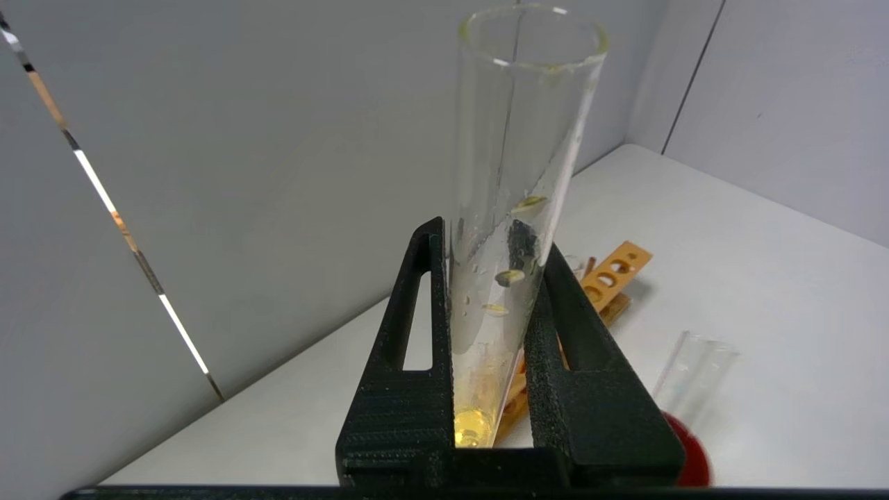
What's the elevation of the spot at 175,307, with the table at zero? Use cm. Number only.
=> 13.8
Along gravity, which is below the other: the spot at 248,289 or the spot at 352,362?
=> spot at 352,362
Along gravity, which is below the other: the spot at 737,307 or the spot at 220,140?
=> spot at 737,307
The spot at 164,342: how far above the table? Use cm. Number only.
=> 10.7
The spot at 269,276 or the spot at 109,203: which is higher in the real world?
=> spot at 109,203
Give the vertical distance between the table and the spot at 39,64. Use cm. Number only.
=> 33.5
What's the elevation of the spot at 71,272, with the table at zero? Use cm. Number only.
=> 20.8
